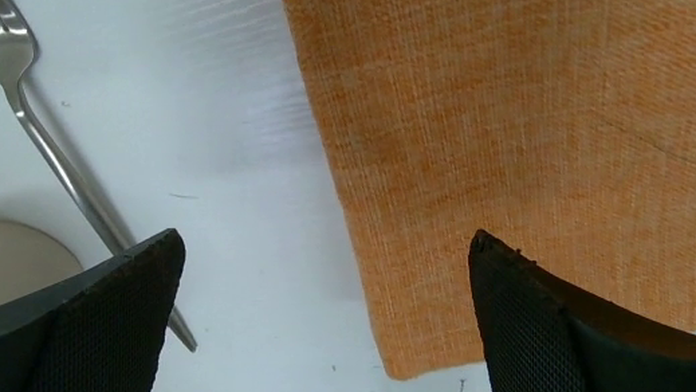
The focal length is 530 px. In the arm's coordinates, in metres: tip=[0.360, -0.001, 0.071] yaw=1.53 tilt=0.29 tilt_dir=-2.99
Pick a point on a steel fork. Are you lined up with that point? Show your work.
Steel fork: pixel (19, 94)
Spot straight below the gripper: (333, 166)
Gap right in the picture ≈ -0.118 m
Gap up in the picture ≈ 0.014 m
Picture right, in the arm's axes = (cos(yaw), sin(yaw)) = (cos(1.53), sin(1.53)) = (0.041, 0.999)
Picture up, in the arm's axes = (-sin(yaw), cos(yaw)) = (-0.999, 0.041)
Move = gap right * picture right + gap up * picture up = -0.118 * (0.041, 0.999) + 0.014 * (-0.999, 0.041) = (-0.019, -0.117) m
Target = tip + move = (0.360, -0.001) + (-0.019, -0.117) = (0.341, -0.118) m
Length of the move = sqrt((-0.019)^2 + (-0.117)^2) = 0.119 m
Lined up (within 0.02 m)? 0.119 >= 0.02, so no
